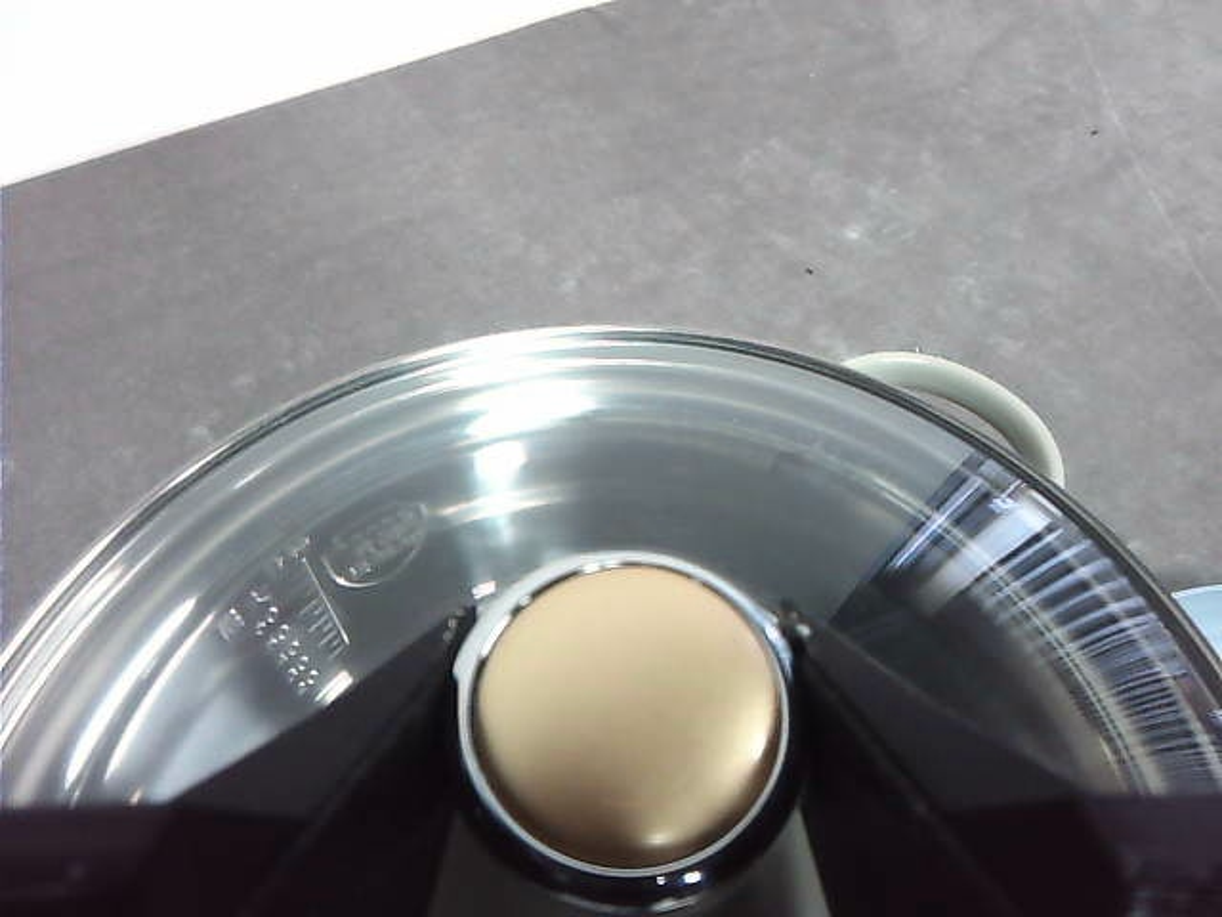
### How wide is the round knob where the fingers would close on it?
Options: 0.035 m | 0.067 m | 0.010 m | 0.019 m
0.035 m

